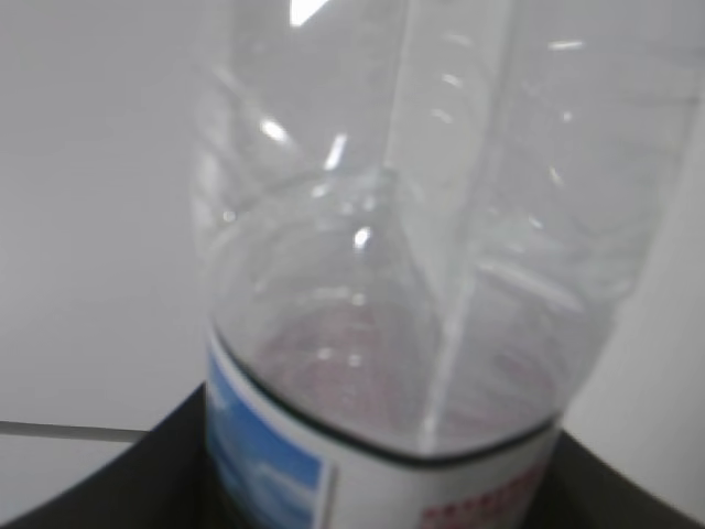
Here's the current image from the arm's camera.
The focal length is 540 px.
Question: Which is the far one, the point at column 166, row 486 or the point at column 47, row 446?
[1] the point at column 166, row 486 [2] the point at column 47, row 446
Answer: [2]

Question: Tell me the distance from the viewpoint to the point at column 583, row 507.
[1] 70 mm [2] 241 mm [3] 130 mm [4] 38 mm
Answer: [1]

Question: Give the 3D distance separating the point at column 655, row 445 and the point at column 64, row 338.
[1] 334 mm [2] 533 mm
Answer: [1]

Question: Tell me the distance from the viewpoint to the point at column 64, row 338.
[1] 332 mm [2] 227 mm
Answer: [1]

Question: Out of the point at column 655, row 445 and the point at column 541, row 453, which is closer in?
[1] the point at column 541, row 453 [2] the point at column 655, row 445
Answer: [1]

